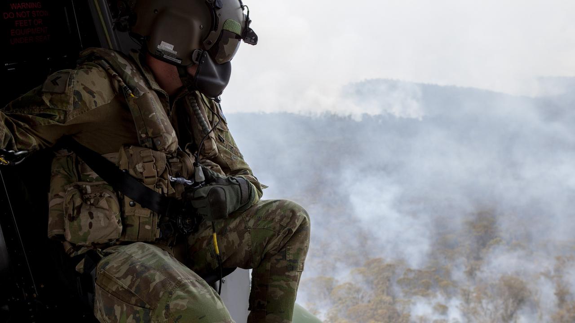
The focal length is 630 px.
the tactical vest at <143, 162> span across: 0.42 metres
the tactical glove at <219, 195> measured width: 0.12 metres
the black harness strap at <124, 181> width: 0.05 metres
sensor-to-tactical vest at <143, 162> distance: 1.54 metres
